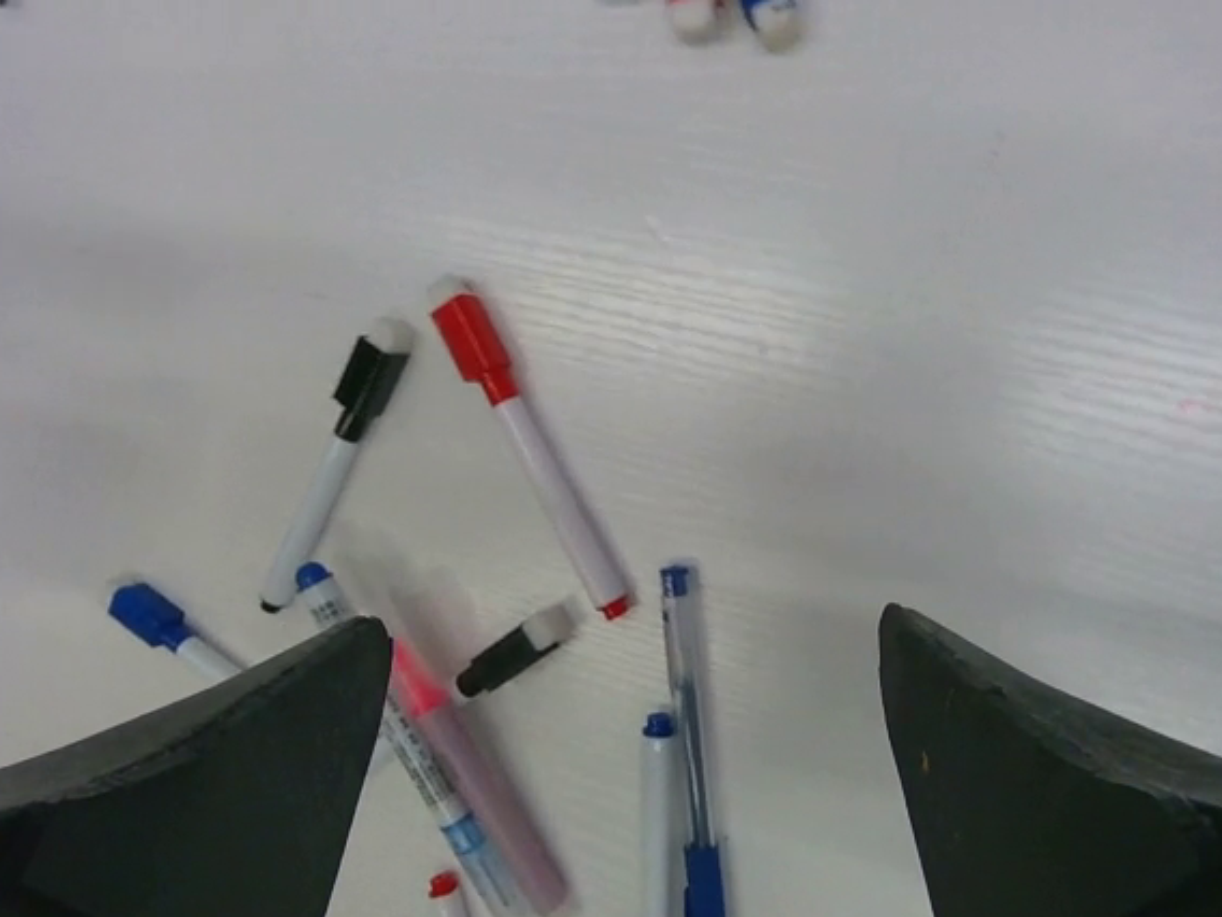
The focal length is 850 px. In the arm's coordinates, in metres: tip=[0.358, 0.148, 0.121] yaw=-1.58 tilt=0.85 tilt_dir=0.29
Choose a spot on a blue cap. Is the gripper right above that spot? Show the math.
Blue cap: pixel (143, 608)
Going straight down, the gripper lands at: (749, 568)
Offset right in the image ~ -0.223 m
Offset up in the image ~ -0.021 m
Image right, in the arm's axes = (cos(yaw), sin(yaw)) = (cos(-1.58), sin(-1.58)) = (-0.009, -1.000)
Image up, in the arm's axes = (-sin(yaw), cos(yaw)) = (1.000, -0.009)
Move = offset right * image right + offset up * image up = -0.223 * (-0.009, -1.000) + (-0.021) * (1.000, -0.009) = (-0.019, 0.223) m
Goal = tip + move = (0.358, 0.148) + (-0.019, 0.223) = (0.339, 0.371) m
Length of the move = sqrt((-0.019)**2 + 0.223**2) = 0.224 m
Lined up (within 0.02 m)? 0.224 >= 0.02, so no
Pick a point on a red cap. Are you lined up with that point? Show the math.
Red cap: pixel (463, 321)
Going straight down, the gripper lands at: (749, 568)
Offset right in the image ~ -0.080 m
Offset up in the image ~ 0.070 m
Image right, in the arm's axes = (cos(yaw), sin(yaw)) = (cos(-1.58), sin(-1.58)) = (-0.009, -1.000)
Image up, in the arm's axes = (-sin(yaw), cos(yaw)) = (1.000, -0.009)
Move = offset right * image right + offset up * image up = -0.080 * (-0.009, -1.000) + 0.070 * (1.000, -0.009) = (0.071, 0.079) m
Goal = tip + move = (0.358, 0.148) + (0.071, 0.079) = (0.429, 0.227) m
Length of the move = sqrt(0.071**2 + 0.079**2) = 0.106 m
Lined up (within 0.02 m)? 0.106 >= 0.02, so no
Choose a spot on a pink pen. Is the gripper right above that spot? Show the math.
Pink pen: pixel (424, 698)
Going straight down, the gripper lands at: (749, 568)
Offset right in the image ~ -0.097 m
Offset up in the image ~ -0.041 m
Image right, in the arm's axes = (cos(yaw), sin(yaw)) = (cos(-1.58), sin(-1.58)) = (-0.009, -1.000)
Image up, in the arm's axes = (-sin(yaw), cos(yaw)) = (1.000, -0.009)
Move = offset right * image right + offset up * image up = -0.097 * (-0.009, -1.000) + (-0.041) * (1.000, -0.009) = (-0.040, 0.097) m
Goal = tip + move = (0.358, 0.148) + (-0.040, 0.097) = (0.318, 0.245) m
Length of the move = sqrt((-0.040)**2 + 0.097**2) = 0.105 m
Lined up (within 0.02 m)? 0.105 >= 0.02, so no
